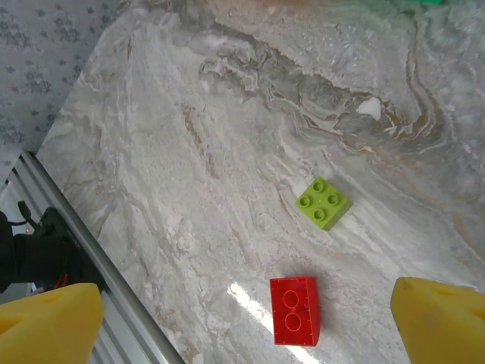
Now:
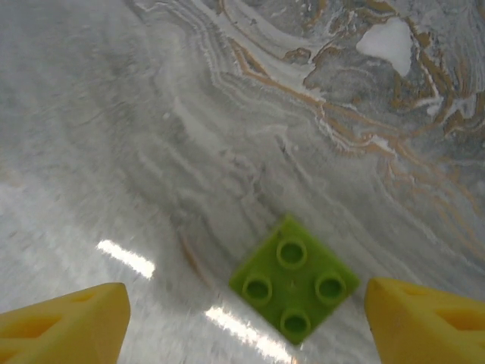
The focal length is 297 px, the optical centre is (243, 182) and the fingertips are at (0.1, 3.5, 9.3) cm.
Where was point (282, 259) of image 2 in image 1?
[313, 189]
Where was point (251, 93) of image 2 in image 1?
[311, 134]
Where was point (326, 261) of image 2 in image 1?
[331, 190]
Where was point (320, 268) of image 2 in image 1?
[328, 192]
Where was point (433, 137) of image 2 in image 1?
[392, 143]
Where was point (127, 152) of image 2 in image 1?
[261, 162]
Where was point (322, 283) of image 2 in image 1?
[328, 197]
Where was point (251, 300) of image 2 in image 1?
[301, 207]
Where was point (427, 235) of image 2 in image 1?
[392, 188]
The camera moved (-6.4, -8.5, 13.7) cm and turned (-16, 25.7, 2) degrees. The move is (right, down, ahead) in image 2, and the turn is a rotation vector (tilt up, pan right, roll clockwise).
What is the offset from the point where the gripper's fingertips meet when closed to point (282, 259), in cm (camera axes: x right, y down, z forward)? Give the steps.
Same point in image 1: (313, 189)
Lens distortion: small
With the camera's turn undone = (313, 189) rotated by (16, -25.7, -2) degrees = (175, 103)
Disparity in y = 103 - 259 = -156 px
Pixels from centre = 103 - 182 = -79 px
Depth = (focal length · move down - pixels from centre · move ahead) / disparity = (297 · (-8.5) - (-79) · 13.7) / (-156) = (-2524.5 - (-1082.3)) / (-156) = -1442.2 / (-156) = 9.2 cm
Right of the camera = (x - centre x) · depth / focal length = (282 - 243) · 9.2 / 297 = 1.2 cm
Down from the camera = (y - centre y) · depth / focal length = (259 - 182) · 9.2 / 297 = 2.4 cm
Offset = (right, down, depth) - fingertips = (1.2, 2.4, 9.2) - (0.1, 3.5, 9.3) = (1.1, -1.1, -0.1) cm
Between the fingers? maybe
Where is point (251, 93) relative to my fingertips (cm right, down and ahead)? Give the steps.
Same point in image 1: (311, 134)
Lens distortion: small
With the camera's turn undone = (311, 134) rotated by (16, -25.7, -2) degrees = (171, 41)
Disparity in x = 171 - 251 = -80 px
Pixels from centre = 171 - 243 = -72 px
Depth = (focal length · move right - pixels from centre · move ahead) / disparity = (297 · (-6.4) - (-72) · 13.7) / (-80) = (-1900.8 - (-986.4)) / (-80) = -914.4 / (-80) = 11.4 cm
Right of the camera = (x - centre x) · depth / focal length = (251 - 243) · 11.4 / 297 = 0.3 cm
Down from the camera = (y - centre y) · depth / focal length = (93 - 182) · 11.4 / 297 = -3.4 cm
Offset = (right, down, depth) - fingertips = (0.3, -3.4, 11.4) - (0.1, 3.5, 9.3) = (0.2, -6.9, 2.1) cm
Between the fingers? no
